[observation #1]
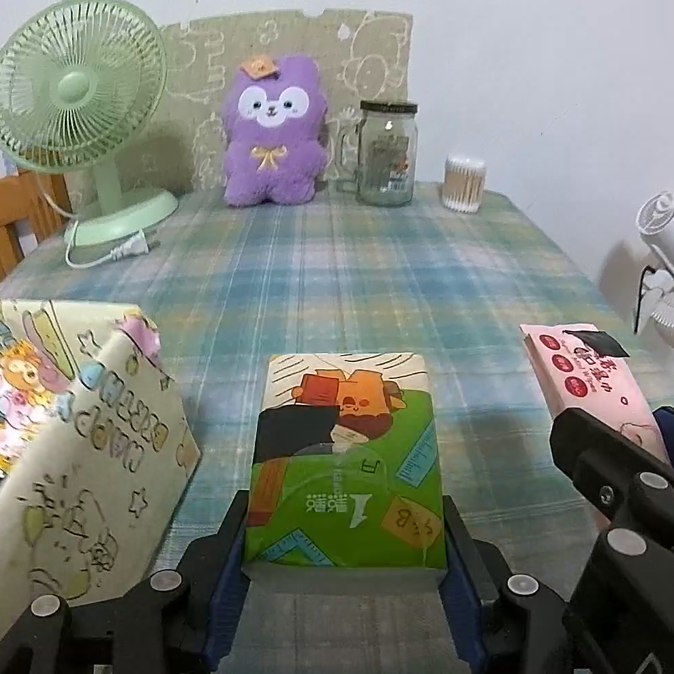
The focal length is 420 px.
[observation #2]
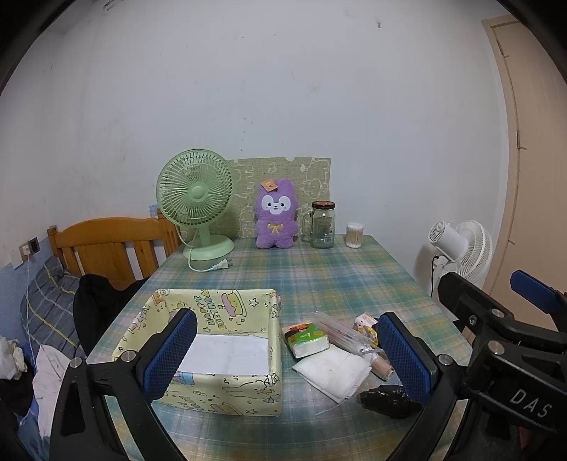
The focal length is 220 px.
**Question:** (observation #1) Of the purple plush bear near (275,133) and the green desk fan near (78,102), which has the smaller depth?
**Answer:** the green desk fan

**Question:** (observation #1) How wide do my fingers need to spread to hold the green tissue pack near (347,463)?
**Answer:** ~49 millimeters

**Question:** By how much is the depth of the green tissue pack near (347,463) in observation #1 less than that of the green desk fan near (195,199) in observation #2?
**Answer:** 400 millimeters

